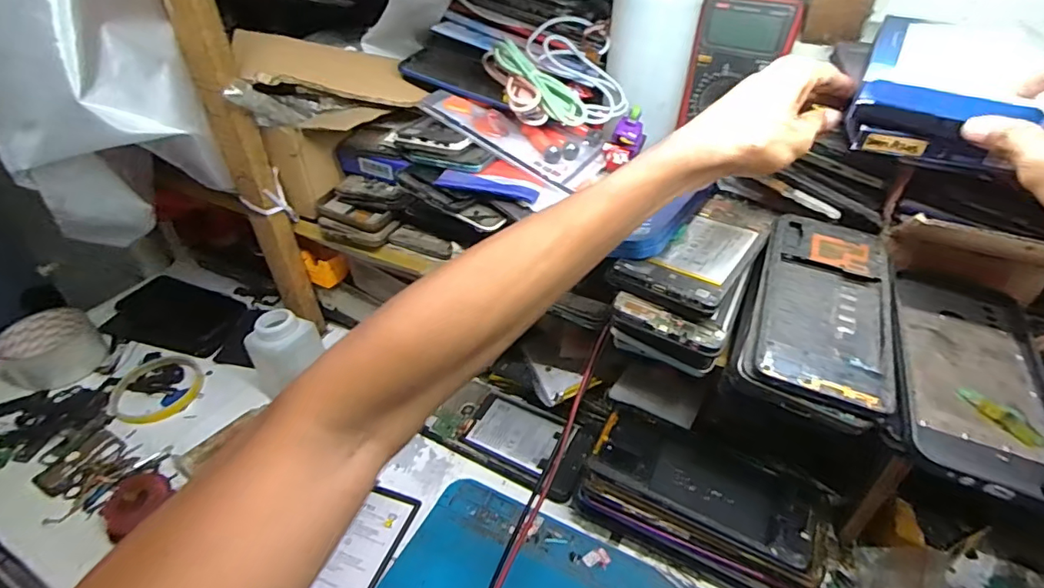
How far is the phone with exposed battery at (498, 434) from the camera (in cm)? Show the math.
Opposite edges: (431, 416), (580, 474)
Actual size ≈ 15.1 cm
Size in the image = √((580 − 431)² + (474 − 416)²) = 160 px
Focal length ≈ 520 px
Depth = focal length × actual size / size in the image = 520 × 15.1 / 160 = 49.1 cm
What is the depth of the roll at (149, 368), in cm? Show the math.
Opposite edges: (107, 412), (202, 370)
Actual size ≈ 11.0 cm
Size in the image = √((202 − 107)² + (412 − 370)²) = 104 px
Depth = focal length × actual size / size in the image = 520 × 11.0 / 104 = 55.0 cm
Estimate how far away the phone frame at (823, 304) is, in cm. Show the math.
Opposite edges: (823, 222), (823, 398)
Actual size ≈ 11.4 cm
Size in the image = 398 − 222 = 176 px
Depth = focal length × actual size / size in the image = 520 × 11.4 / 176 = 33.7 cm
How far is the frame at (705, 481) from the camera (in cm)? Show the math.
Opposite edges: (611, 431), (815, 533)
Actual size ≈ 16.7 cm
Size in the image = √((815 − 611)² + (533 − 431)²) = 228 px
Depth = focal length × actual size / size in the image = 520 × 16.7 / 228 = 38.1 cm
